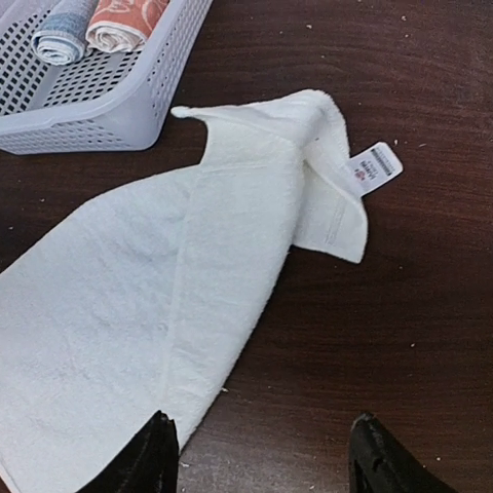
(1) If the robot turned its wrist camera as little as possible so that the white basket seen at column 14, row 103 ended up dead centre, would it turn right or left?
Solution: Left.
(2) From the point of view of a person staring straight into this camera, is the white basket seen at column 14, row 103 toward their left or right?
Solution: Right.
(3) If you faced the camera, which of your ears, right or left, would be farther from the blue towel seen at column 60, row 38?
Solution: Left.
